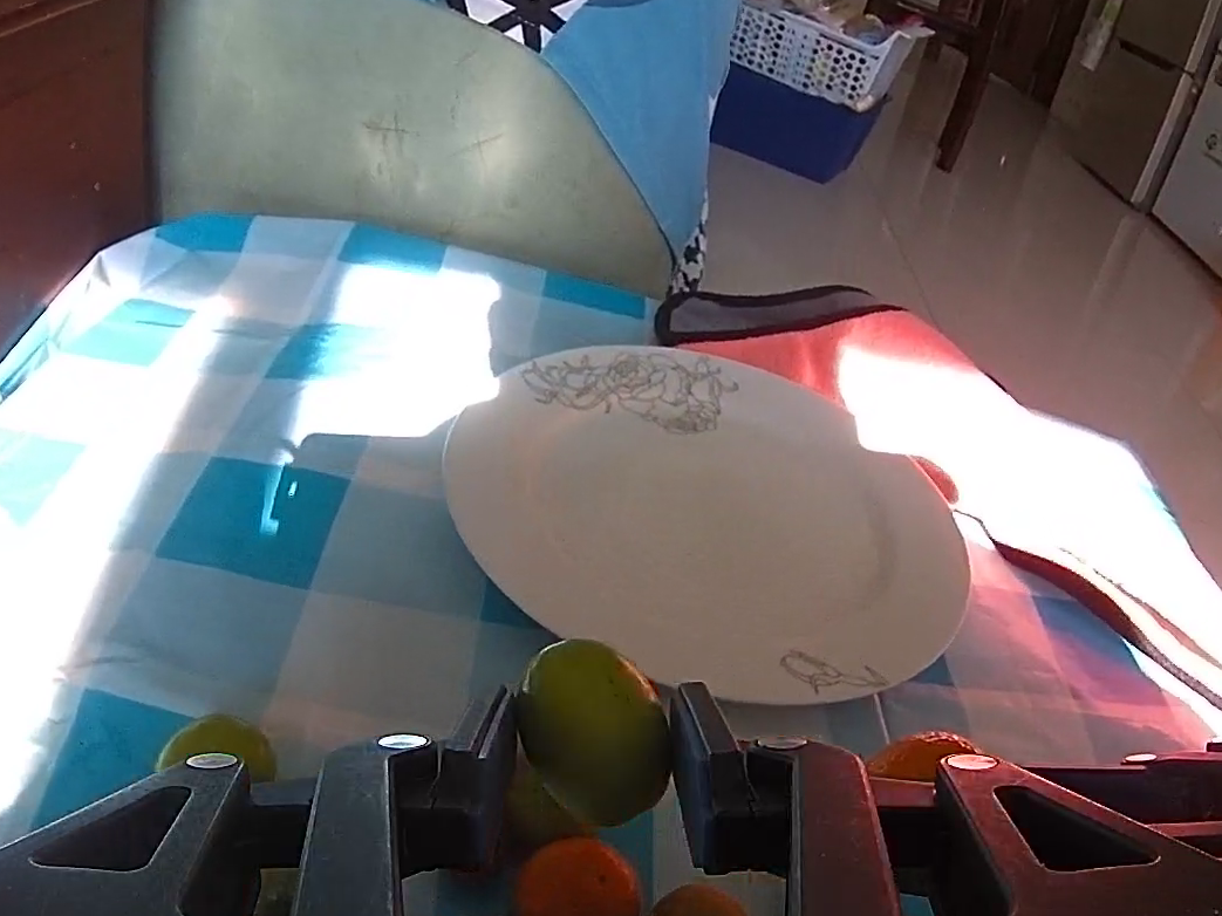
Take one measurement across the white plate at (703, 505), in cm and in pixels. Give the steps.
True size ≈ 20.3 cm
Edges: (462, 412), (954, 636)
Size in pixels = √((954 - 462)² + (636 - 412)²) = 541 px
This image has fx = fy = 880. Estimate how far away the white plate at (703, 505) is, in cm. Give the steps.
Depth = focal length × true size / size in pixels = 880 × 20.3 / 541 = 33.0 cm
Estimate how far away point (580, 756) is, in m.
0.139
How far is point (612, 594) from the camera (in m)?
0.286
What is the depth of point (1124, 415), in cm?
131.3
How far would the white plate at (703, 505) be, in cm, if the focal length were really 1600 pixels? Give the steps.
Depth = focal length × true size / size in pixels = 1600 × 20.3 / 541 = 60.0 cm
